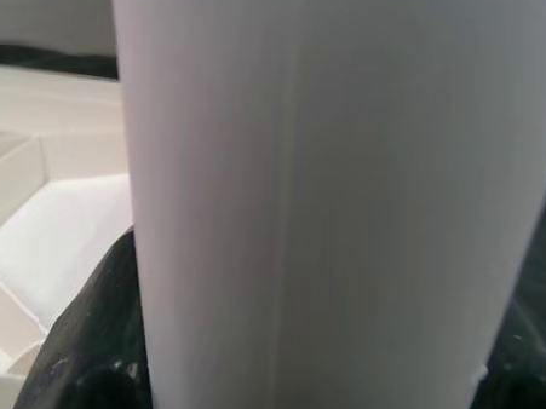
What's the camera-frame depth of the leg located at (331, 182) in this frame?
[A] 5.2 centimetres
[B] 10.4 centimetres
A

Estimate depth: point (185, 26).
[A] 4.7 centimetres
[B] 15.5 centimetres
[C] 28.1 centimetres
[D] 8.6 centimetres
A

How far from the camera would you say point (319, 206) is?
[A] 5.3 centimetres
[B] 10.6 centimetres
A

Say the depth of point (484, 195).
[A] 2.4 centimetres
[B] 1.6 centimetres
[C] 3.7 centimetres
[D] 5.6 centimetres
D

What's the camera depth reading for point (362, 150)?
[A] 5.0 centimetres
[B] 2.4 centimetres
A

